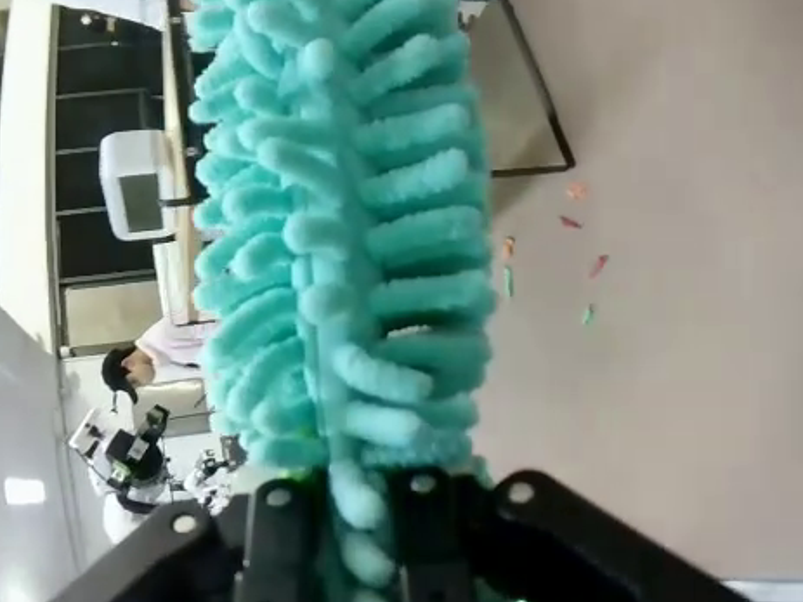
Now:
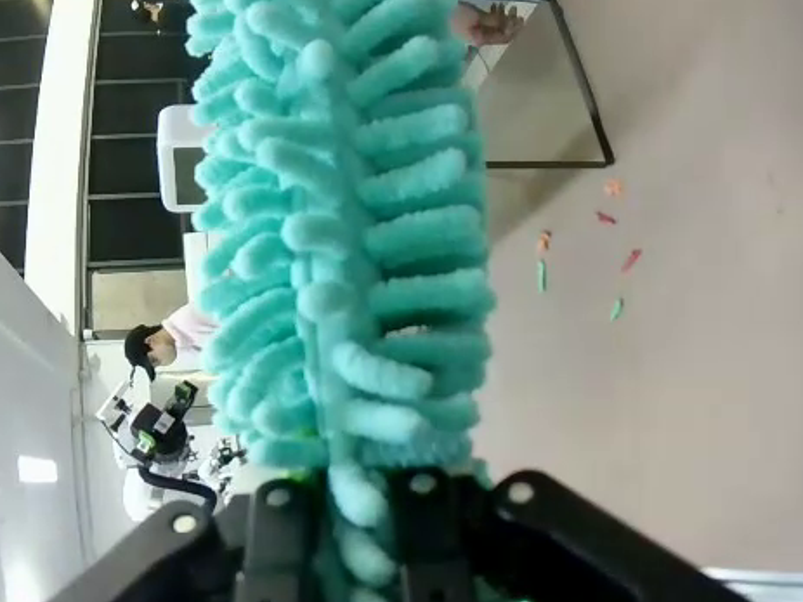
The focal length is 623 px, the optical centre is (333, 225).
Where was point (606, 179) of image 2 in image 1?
[567, 183]
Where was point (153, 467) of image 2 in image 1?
[131, 492]
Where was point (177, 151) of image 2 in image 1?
[124, 180]
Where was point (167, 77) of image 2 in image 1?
[128, 87]
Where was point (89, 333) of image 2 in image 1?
[66, 351]
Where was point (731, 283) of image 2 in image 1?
[701, 288]
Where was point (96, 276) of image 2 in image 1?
[69, 292]
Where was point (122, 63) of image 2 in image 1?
[81, 76]
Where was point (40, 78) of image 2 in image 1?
[0, 98]
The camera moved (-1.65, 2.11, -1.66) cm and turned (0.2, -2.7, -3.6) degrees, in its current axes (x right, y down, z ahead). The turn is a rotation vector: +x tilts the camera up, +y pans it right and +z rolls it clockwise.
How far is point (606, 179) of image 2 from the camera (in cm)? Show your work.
Match in image 1: (567, 183)
Lens distortion: too large to triangulate
Depth by eye ≈ 55.7 cm
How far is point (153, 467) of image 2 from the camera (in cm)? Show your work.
Match in image 1: (131, 492)
Lens distortion: too large to triangulate
Depth by eye ≈ 90.9 cm
